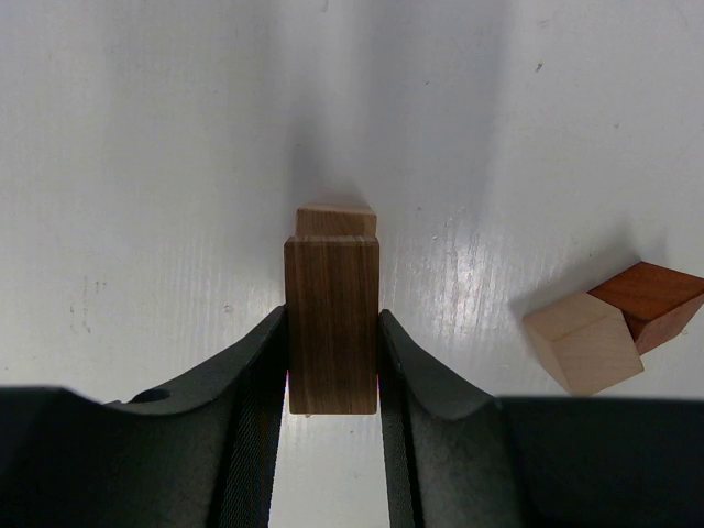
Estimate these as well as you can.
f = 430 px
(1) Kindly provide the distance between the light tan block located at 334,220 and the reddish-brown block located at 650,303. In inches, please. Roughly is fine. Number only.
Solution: 5
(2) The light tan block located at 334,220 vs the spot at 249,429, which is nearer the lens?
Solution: spot at 249,429
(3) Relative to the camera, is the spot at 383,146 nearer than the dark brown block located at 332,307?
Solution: No.
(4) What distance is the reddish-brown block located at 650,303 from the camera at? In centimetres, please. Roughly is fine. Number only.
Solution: 16
